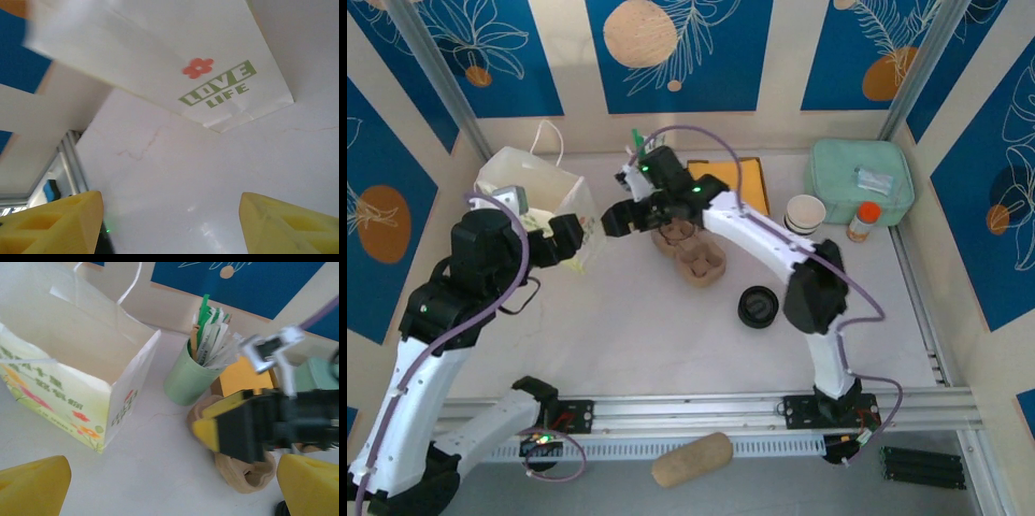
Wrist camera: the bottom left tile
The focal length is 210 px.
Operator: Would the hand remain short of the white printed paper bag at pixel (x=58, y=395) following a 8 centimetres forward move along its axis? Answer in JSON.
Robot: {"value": true}
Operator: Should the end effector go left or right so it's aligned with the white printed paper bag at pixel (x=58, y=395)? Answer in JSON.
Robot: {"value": "left"}
